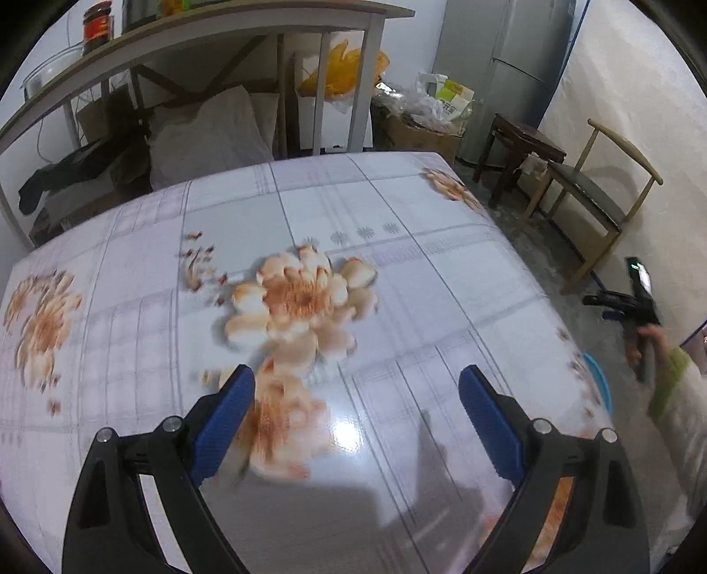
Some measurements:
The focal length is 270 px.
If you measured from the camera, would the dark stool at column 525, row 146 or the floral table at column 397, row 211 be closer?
The floral table
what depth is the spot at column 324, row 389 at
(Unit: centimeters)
Approximately 14.9 cm
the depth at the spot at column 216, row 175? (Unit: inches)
Approximately 10.5 in
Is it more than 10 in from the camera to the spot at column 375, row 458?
No
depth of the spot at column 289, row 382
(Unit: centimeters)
Approximately 14.9 cm
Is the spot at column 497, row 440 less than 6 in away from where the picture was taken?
Yes
